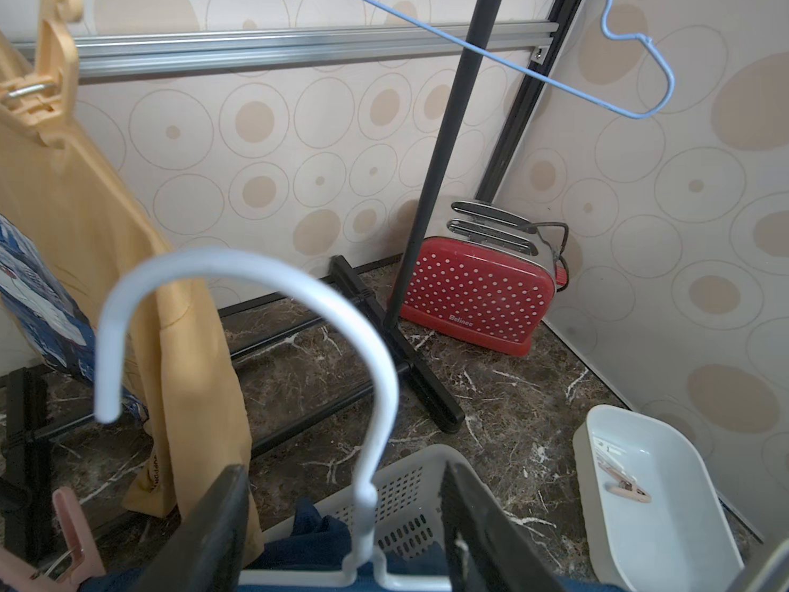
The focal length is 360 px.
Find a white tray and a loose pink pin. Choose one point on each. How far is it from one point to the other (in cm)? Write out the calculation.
White tray: at (665, 544), depth ≈ 49.9 cm
Loose pink pin: at (628, 488), depth ≈ 53.8 cm
Difference across the image ≈ 5.6 cm
Depth difference = 53.8 - 49.9 = 3.9 cm
Straight-line distance = √(difference across the image² + depth difference²) = √(5.6² + 3.9²) = 6.8 cm
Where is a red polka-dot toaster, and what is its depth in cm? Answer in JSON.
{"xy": [472, 295], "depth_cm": 62.1}
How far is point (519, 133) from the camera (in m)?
0.76
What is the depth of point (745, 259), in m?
0.51
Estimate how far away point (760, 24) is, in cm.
44.6
